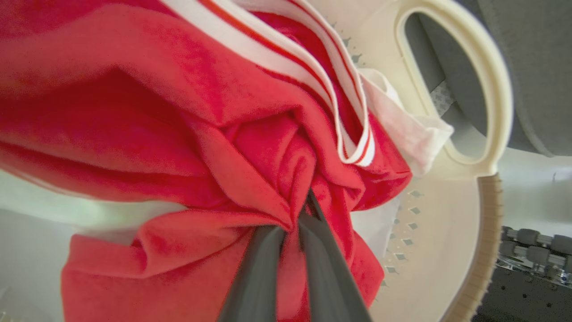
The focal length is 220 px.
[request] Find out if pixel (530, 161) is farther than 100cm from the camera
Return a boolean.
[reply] False
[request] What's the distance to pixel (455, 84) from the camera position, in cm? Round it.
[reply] About 27cm.
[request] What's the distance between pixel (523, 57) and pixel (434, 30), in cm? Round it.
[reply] About 10cm.
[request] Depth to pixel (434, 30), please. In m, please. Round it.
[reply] About 0.25m.
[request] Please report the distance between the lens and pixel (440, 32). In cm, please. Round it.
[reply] About 25cm.
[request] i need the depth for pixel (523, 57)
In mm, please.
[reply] About 190mm.
